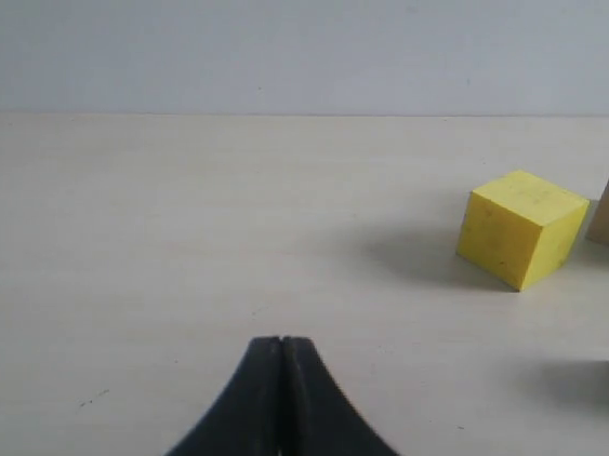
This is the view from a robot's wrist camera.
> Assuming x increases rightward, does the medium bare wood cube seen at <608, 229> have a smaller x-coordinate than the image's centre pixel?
no
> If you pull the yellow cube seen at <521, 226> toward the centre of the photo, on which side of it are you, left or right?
left
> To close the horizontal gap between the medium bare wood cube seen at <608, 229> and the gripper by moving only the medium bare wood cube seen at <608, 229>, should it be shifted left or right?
left
